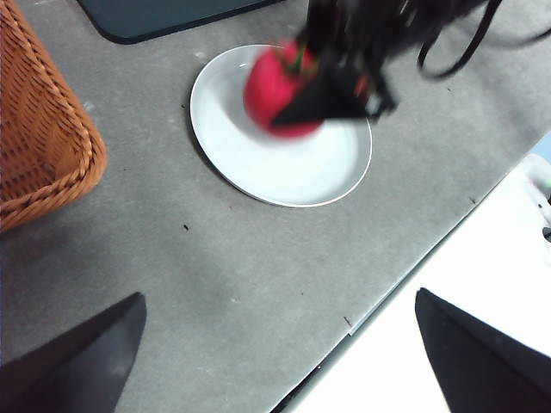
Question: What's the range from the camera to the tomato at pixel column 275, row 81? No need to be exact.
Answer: roughly 32 cm

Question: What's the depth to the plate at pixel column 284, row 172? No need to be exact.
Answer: roughly 38 cm

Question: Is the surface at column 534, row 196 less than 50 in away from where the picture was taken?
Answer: yes

